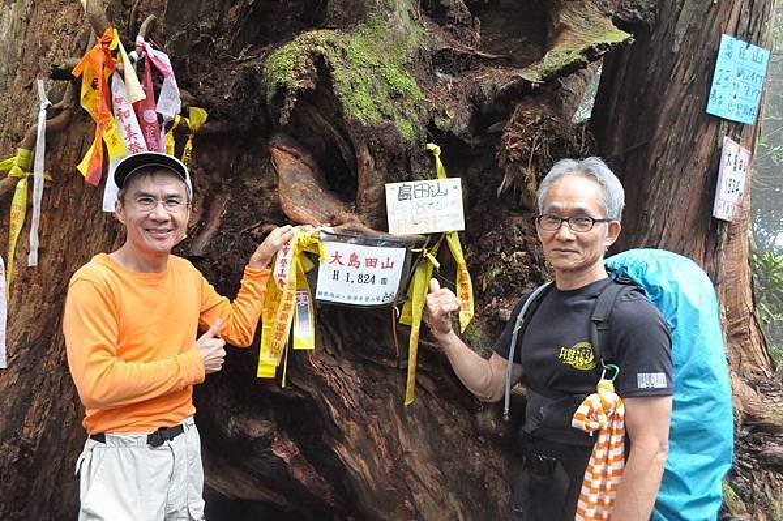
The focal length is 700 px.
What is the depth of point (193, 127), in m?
3.359
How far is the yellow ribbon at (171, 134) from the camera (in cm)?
325.2
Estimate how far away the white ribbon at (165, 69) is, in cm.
313.3
